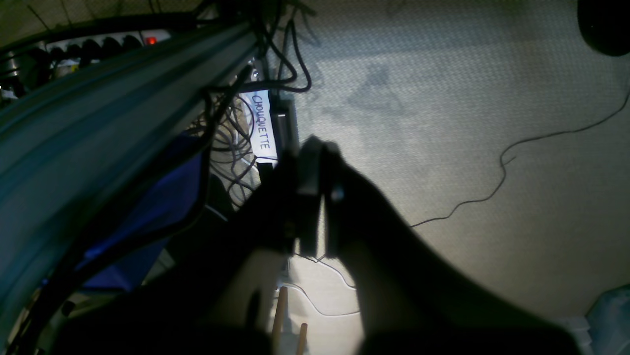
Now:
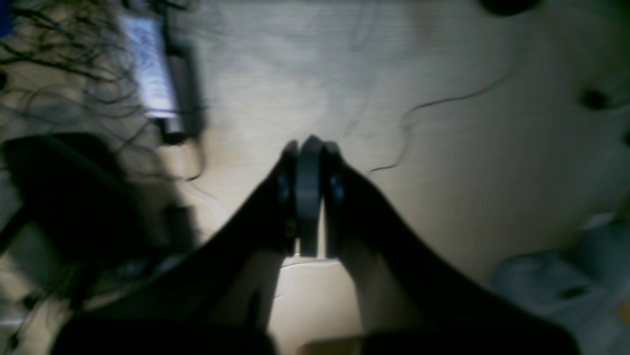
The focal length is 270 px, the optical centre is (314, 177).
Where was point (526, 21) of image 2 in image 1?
out of view
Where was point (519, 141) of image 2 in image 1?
out of view
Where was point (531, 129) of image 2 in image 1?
out of view
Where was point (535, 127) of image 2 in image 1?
out of view
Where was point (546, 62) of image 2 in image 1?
out of view
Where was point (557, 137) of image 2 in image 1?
out of view
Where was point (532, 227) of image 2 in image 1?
out of view
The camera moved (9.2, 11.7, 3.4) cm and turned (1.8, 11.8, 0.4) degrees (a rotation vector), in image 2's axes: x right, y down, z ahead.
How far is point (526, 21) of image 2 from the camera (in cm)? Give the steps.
Match in image 1: out of view, so can't triangulate
Depth ≈ 28.8 cm
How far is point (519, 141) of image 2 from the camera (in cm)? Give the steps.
Match in image 1: out of view, so can't triangulate
Depth ≈ 37.0 cm
